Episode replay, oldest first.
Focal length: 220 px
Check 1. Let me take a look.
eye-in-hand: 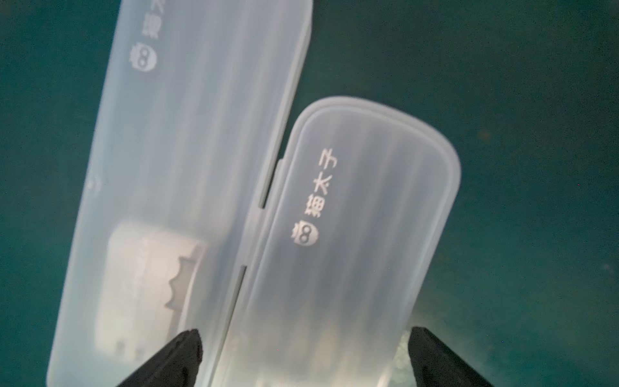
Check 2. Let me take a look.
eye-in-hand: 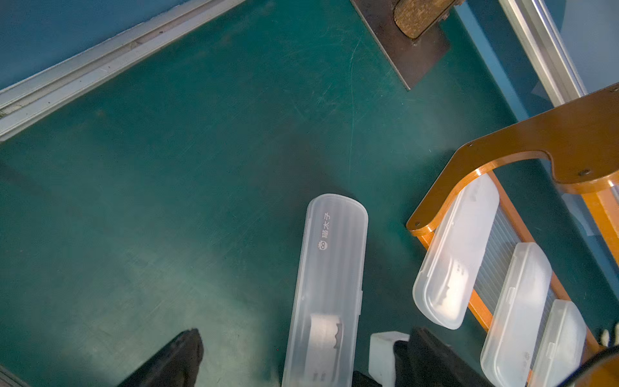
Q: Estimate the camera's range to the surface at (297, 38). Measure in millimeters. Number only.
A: 257
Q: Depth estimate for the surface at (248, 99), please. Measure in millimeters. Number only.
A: 229
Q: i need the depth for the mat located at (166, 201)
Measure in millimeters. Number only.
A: 194
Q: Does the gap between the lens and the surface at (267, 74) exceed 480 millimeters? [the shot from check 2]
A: no
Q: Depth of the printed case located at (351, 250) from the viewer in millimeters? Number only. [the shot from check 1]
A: 103
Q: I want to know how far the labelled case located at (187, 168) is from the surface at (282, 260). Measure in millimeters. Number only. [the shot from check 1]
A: 59
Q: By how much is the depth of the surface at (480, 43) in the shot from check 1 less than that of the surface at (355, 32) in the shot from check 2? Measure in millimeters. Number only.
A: 193
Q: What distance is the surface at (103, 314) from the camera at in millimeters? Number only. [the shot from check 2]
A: 172
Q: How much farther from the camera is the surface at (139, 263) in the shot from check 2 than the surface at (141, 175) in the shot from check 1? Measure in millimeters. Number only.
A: 82
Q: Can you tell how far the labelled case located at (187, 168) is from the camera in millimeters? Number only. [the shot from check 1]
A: 100
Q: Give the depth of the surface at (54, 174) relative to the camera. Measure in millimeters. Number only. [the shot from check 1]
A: 104
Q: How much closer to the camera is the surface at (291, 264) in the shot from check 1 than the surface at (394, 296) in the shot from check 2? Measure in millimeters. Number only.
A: 173
